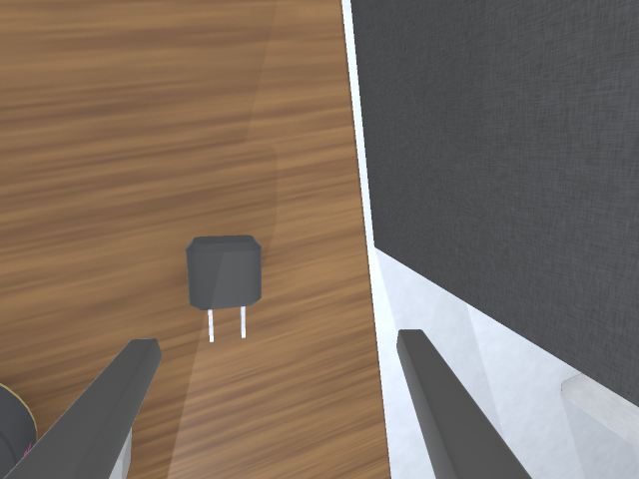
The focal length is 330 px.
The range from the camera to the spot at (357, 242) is 154 mm.
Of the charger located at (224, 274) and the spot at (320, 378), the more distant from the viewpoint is the spot at (320, 378).
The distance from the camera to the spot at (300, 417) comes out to 170 mm.
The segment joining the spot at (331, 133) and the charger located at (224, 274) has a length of 72 mm.
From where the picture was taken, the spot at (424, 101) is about 599 mm away.
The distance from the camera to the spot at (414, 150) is 663 mm.
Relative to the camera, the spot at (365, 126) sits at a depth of 842 mm.
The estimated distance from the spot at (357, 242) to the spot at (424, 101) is 542 mm.
